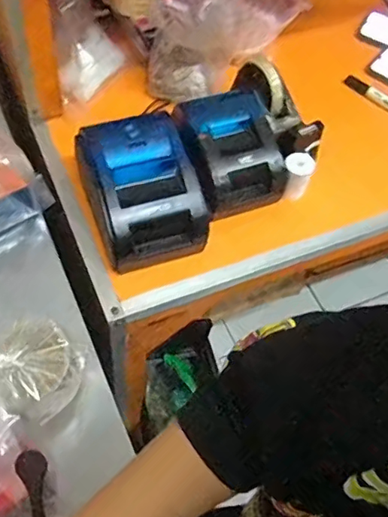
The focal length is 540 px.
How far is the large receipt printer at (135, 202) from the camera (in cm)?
68.5
